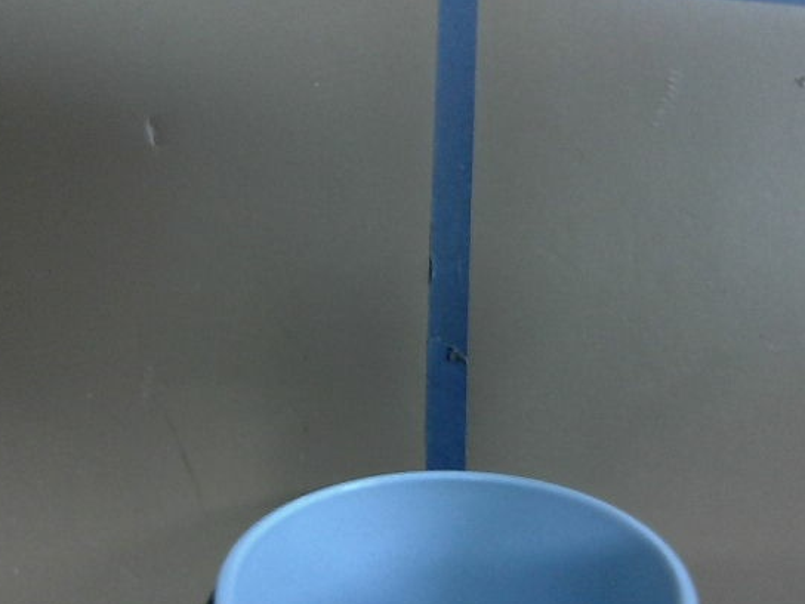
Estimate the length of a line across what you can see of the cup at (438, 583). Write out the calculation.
Actual size ~ 8.7 cm
Edges: (218, 583), (691, 583)
Size in pixels = 691 - 218 = 473 px
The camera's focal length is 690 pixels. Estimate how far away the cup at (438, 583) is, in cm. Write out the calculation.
Depth = focal length * actual size / size in pixels = 690 * 8.7 / 473 = 12.7 cm
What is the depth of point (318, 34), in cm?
17.0
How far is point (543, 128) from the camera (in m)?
0.175
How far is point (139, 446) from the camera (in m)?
0.164
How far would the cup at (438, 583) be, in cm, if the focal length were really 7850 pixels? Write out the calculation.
Depth = focal length * actual size / size in pixels = 7850 * 8.7 / 473 = 144.4 cm
